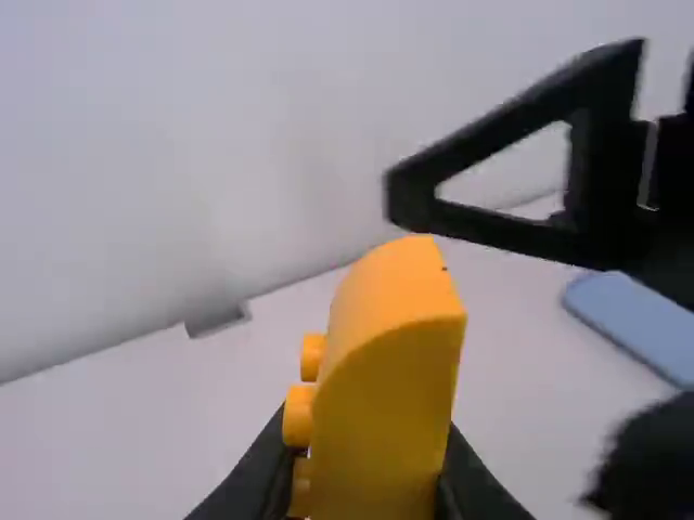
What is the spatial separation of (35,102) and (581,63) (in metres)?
0.365

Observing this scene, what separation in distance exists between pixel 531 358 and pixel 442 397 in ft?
1.377

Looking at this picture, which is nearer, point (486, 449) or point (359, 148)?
point (486, 449)

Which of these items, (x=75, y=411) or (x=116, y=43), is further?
(x=75, y=411)

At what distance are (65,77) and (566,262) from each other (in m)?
0.363

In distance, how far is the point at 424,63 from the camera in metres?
0.471

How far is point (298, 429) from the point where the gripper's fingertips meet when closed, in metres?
0.033

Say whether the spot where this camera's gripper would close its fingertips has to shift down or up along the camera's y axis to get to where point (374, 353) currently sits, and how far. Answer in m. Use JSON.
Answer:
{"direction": "up", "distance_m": 0.023}

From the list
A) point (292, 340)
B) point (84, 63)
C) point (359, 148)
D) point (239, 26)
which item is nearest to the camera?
point (84, 63)

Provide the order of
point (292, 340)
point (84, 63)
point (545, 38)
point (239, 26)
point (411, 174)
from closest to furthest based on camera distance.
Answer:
point (411, 174)
point (84, 63)
point (239, 26)
point (292, 340)
point (545, 38)

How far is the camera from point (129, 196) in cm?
38.2

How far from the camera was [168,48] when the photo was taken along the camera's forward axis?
33.7cm

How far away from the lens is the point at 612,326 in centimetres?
46.4

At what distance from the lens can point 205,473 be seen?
1.067 feet

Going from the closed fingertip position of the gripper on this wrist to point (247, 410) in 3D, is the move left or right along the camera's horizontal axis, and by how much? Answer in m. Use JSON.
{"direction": "left", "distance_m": 0.096}

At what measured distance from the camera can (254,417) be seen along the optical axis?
366mm

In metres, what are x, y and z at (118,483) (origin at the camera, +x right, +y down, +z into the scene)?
(-0.179, 0.166, 0.316)

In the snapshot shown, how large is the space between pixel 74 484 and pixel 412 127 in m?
0.476

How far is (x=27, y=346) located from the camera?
15.81 inches

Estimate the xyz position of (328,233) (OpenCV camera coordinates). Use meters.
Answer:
(-0.035, -0.038, 0.528)

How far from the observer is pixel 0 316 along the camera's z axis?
376 mm

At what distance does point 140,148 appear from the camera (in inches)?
14.39

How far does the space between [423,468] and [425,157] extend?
7.6 cm

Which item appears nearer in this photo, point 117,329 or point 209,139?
point 209,139

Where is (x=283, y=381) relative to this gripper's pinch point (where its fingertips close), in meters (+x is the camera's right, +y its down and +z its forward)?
(-0.069, 0.076, 0.303)

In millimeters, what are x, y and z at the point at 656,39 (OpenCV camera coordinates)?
(465, -349, 650)

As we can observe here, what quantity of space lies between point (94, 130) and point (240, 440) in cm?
28.0
